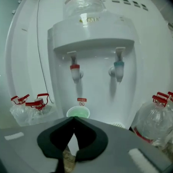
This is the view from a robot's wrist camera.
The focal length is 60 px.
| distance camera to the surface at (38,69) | 469 mm |
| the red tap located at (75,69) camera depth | 136 mm |
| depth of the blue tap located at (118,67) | 134 mm |
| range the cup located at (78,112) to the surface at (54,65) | 190 mm |
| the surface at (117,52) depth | 131 mm |
